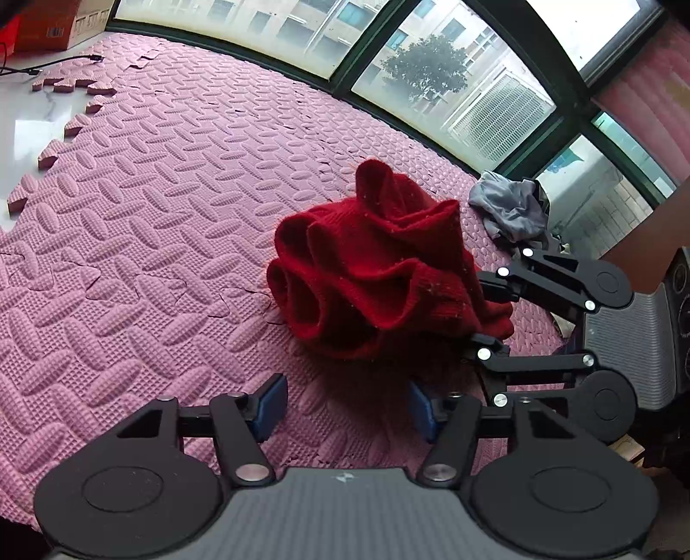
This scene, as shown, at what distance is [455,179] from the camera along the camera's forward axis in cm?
71.6

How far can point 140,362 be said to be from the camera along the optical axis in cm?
13.4

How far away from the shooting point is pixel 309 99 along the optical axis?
0.503 metres

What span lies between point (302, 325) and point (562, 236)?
4.591 feet

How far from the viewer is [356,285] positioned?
0.148 meters

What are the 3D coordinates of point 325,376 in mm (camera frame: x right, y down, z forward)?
(-13, 44, 194)

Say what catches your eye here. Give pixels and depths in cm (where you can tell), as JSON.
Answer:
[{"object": "window", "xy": [431, 73]}, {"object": "grey garment", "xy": [509, 211], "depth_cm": 63.5}, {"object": "pink foam mat", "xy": [142, 241], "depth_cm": 17.3}]

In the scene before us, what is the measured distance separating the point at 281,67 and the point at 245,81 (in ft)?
0.666

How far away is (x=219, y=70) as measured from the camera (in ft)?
1.280

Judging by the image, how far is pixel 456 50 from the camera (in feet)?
1.880

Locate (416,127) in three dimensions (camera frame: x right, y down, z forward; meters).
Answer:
(0.193, -0.486, 0.774)

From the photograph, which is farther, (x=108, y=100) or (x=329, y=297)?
(x=108, y=100)

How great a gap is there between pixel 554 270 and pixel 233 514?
0.703 feet

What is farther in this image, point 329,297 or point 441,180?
point 441,180

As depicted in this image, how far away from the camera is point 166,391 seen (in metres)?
0.134

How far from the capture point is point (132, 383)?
126 millimetres

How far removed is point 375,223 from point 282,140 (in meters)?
0.273

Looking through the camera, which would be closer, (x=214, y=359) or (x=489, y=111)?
(x=214, y=359)
